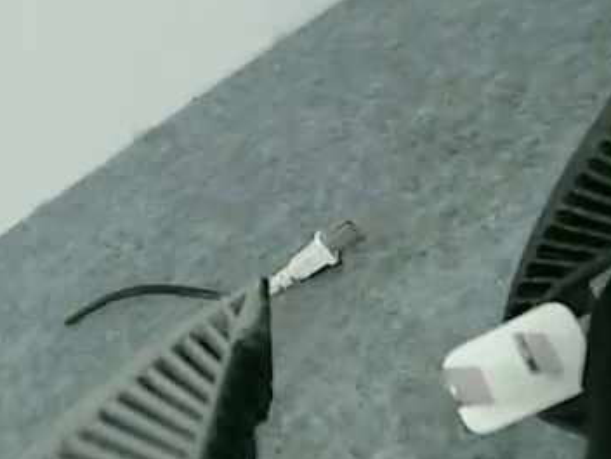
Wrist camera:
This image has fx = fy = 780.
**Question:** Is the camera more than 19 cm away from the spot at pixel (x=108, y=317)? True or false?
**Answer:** true

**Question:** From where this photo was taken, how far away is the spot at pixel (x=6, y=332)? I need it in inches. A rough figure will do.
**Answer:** 18

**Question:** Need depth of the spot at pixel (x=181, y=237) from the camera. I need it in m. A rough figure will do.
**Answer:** 0.44

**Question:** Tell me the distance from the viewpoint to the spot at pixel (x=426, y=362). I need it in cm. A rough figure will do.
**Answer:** 32

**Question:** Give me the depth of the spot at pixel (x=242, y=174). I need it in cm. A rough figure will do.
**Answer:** 46

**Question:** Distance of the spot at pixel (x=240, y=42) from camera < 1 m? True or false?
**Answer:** true

